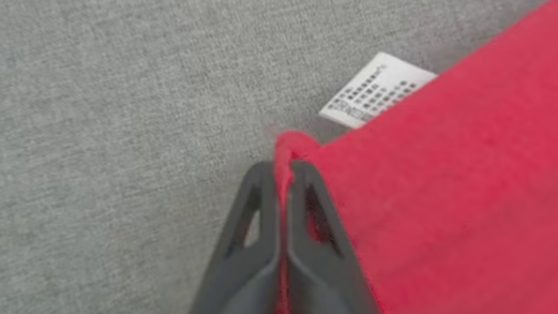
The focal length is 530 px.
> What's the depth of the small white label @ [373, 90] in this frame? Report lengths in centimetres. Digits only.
17.1
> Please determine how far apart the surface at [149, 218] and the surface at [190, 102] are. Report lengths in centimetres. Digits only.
3.8
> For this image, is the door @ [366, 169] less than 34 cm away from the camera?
Not found
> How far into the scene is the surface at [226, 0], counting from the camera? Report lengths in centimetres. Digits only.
17.9
